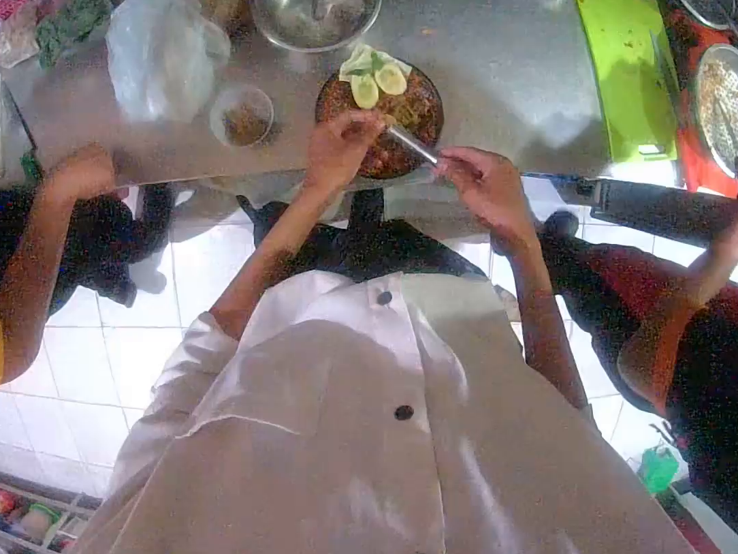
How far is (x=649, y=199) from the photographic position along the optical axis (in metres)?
0.881

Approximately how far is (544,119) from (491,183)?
0.897ft

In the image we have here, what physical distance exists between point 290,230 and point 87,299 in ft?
4.950

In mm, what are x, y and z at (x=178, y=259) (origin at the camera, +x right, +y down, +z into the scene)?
(-713, -69, 1466)

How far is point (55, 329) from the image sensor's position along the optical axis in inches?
57.85

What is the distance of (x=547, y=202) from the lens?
1.445 meters

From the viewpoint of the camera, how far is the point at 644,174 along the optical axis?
63.5 cm

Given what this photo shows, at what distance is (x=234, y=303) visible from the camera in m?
0.427

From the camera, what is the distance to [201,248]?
1452 mm

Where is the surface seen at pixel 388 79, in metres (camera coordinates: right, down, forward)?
(0.030, -0.283, 0.555)

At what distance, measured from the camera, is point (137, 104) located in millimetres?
520

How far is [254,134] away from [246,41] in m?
0.144

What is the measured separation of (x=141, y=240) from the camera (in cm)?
138.5

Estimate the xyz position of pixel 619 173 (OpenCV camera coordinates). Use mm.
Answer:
(450, -189, 642)

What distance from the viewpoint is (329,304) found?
361 mm
